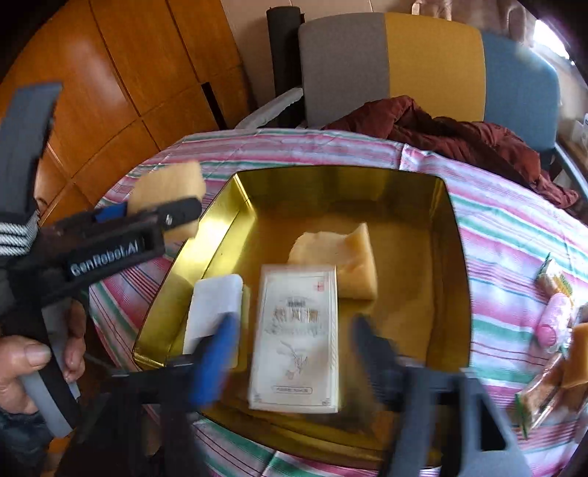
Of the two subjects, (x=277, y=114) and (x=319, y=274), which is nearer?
(x=319, y=274)

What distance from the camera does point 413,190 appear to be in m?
0.233

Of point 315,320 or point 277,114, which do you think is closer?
point 315,320

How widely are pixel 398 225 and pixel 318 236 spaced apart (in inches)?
4.27

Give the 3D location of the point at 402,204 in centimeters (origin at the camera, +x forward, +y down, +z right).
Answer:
(25.2, -6.6, 13.7)

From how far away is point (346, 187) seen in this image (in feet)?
0.886

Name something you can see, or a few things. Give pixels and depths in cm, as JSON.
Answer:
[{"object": "gold tin", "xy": [456, 264], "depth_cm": 16.0}, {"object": "box", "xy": [296, 338], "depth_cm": 14.3}]

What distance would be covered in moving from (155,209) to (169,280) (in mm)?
125

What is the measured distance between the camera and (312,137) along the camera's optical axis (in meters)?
0.421

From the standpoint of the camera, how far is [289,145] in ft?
1.380

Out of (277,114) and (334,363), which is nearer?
(334,363)

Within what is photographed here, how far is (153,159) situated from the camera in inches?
25.45

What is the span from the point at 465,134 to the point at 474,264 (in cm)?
35.9

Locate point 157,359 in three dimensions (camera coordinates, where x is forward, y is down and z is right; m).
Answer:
(0.195, 0.112, -0.148)

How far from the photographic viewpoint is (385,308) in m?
0.198

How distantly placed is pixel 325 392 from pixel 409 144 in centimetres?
48.6

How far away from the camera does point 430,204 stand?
0.233 meters

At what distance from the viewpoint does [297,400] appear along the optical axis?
11.8cm
